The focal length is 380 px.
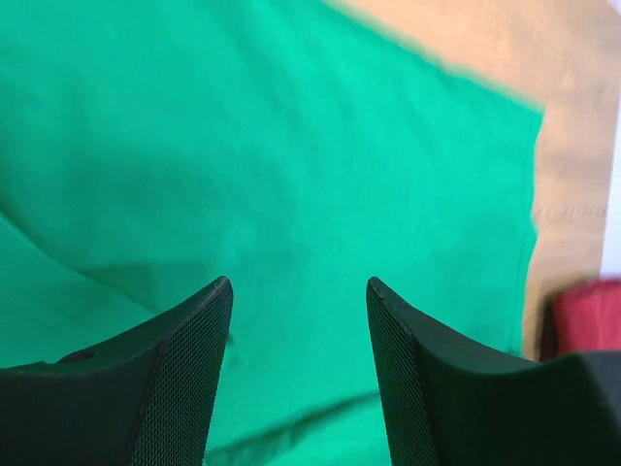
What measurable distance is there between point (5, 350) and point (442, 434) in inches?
6.62

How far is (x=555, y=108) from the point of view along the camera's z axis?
0.440 meters

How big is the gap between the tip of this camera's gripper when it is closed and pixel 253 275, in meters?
0.075

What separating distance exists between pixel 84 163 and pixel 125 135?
0.022m

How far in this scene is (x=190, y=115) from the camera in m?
0.189

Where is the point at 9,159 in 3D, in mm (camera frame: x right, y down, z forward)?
(-116, -30, 144)

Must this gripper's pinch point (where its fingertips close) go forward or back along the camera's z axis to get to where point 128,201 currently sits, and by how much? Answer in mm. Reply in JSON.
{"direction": "forward", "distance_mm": 25}

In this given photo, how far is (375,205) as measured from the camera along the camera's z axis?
10.76 inches

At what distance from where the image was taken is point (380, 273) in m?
0.283

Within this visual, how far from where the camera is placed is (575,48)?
457mm

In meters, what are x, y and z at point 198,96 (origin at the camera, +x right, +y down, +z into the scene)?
(-0.058, -0.071, 0.190)

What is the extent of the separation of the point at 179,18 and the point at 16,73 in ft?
0.245

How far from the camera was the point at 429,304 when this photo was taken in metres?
0.325

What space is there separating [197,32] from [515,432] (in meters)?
0.205

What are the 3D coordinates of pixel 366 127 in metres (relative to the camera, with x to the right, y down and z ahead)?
(0.037, -0.076, 0.262)

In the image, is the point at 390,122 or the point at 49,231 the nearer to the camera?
the point at 49,231

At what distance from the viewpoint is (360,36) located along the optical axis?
252mm

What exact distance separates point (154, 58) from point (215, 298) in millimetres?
123

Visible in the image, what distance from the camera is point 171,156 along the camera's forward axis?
184 millimetres

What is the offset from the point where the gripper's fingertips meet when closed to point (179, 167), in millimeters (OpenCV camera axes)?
(-59, -53, 38)

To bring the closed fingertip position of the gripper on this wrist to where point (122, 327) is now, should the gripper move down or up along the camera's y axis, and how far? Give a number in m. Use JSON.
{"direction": "down", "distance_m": 0.024}

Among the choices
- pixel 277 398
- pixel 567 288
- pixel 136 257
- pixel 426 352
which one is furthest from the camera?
pixel 567 288

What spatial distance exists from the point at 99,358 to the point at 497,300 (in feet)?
1.320

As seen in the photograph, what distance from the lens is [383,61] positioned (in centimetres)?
26.6

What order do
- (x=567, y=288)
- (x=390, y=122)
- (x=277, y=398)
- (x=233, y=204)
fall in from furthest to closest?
(x=567, y=288)
(x=390, y=122)
(x=277, y=398)
(x=233, y=204)

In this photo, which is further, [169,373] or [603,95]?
[603,95]

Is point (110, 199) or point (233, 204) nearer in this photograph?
point (110, 199)
